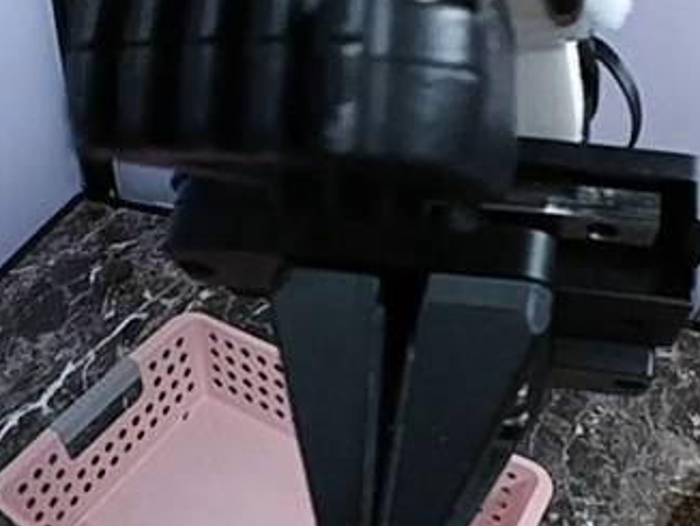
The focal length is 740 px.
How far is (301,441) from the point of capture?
0.120 metres

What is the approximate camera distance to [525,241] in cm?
11.5

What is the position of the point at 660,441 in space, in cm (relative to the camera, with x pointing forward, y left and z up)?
(55.0, -25.2, -14.2)

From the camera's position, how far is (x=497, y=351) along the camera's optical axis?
0.111 meters

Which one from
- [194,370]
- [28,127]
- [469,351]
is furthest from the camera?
[28,127]

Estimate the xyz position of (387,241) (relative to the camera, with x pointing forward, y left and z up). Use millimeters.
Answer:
(120, -6, 4)

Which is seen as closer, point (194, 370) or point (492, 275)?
point (492, 275)

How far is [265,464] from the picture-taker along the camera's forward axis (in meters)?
0.528

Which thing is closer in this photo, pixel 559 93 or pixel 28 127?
pixel 559 93

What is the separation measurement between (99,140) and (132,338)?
2.025 ft

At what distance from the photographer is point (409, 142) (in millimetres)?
49

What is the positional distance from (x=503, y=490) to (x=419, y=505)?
371 mm

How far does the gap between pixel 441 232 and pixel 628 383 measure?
0.064 metres

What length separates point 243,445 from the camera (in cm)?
54.1

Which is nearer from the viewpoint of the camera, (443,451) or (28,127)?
(443,451)

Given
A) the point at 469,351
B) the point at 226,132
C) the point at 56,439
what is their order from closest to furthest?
1. the point at 226,132
2. the point at 469,351
3. the point at 56,439

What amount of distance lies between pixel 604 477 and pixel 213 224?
1.573 ft

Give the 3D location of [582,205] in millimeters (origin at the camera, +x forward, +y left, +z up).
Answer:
(121, -39, 10)

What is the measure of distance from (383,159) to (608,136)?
2.155 feet

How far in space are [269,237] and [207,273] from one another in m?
0.021

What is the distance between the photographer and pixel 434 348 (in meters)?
0.114

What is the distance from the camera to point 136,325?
2.136ft

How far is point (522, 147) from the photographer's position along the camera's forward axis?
4.73 inches
